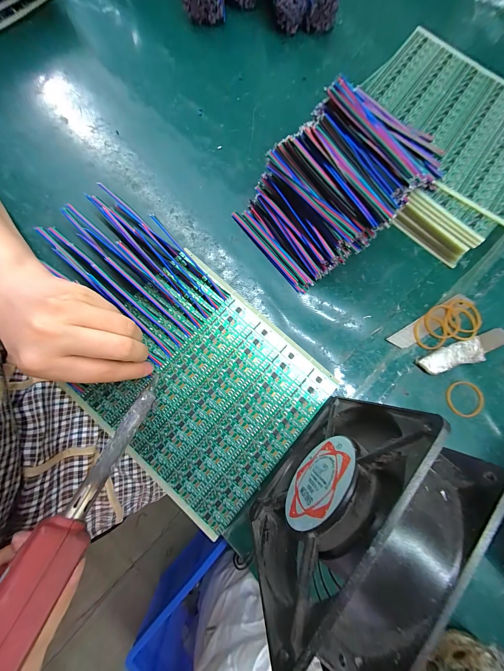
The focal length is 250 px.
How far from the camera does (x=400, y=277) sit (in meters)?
0.249

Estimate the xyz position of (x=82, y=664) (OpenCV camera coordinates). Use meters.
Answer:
(-0.531, 1.031, 0.771)

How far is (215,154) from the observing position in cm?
26.7

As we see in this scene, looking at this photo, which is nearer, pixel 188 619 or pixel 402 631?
pixel 402 631

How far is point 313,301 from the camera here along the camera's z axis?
9.44 inches

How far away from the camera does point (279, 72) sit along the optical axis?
0.960ft

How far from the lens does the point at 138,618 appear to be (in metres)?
0.802

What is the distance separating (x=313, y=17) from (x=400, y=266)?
1.048 ft

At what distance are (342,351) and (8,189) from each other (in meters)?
0.359

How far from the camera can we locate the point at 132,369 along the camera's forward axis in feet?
0.630

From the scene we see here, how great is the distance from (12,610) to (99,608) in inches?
42.70

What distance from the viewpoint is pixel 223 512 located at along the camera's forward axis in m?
0.198

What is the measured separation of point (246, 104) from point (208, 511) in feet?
1.369

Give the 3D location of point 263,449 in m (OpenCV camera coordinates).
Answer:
(0.009, 0.097, 0.209)

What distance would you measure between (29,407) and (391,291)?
0.372 m

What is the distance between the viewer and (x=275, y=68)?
0.963ft

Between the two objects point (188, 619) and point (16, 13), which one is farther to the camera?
point (188, 619)

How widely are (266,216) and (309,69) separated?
0.215 m

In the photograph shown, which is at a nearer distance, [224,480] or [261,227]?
[224,480]

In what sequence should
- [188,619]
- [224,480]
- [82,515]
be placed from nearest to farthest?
1. [82,515]
2. [224,480]
3. [188,619]

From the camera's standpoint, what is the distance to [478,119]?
0.837 feet

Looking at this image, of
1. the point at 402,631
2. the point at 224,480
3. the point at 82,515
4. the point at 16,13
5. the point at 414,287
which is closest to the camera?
the point at 402,631

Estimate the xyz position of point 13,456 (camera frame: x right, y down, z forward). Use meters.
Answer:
(-0.204, 0.104, 0.210)
